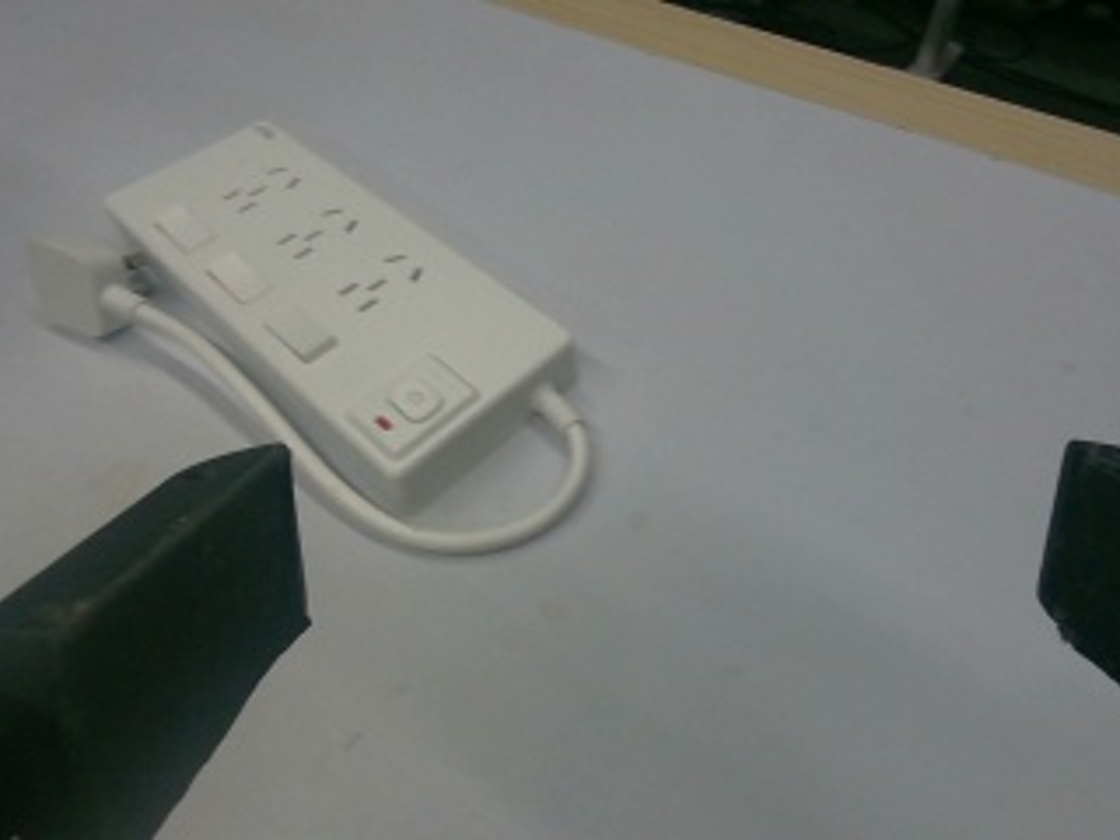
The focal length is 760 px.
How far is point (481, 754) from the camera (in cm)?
21.7
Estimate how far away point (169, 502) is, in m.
0.074
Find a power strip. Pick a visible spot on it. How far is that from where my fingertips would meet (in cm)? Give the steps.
Where the fingertips would meet: at (656, 477), depth ≈ 11.2 cm
Power strip: at (400, 355), depth ≈ 27.4 cm
Forward = object depth - fingertip depth = 27.4 - 11.2 = 16.2 cm
Right of the fingertips ≈ -7.9 cm
Down from the fingertips ≈ -3.2 cm
Straight-line distance = sqrt(forward^2 + right^2 + down^2) = sqrt(16.2^2 + (-7.9)^2 + (-3.2)^2) = 18.3 cm
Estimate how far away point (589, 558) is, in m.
0.252
